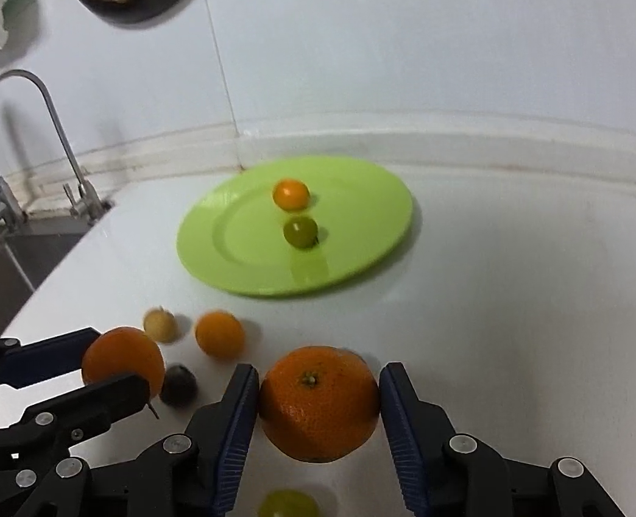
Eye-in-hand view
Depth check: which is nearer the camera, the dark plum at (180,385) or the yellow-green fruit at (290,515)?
yellow-green fruit
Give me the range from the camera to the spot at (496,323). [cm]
23.0
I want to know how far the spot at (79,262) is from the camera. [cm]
37.0
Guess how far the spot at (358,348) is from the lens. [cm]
23.4
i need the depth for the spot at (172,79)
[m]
0.422
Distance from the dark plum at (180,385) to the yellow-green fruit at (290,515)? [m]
0.103
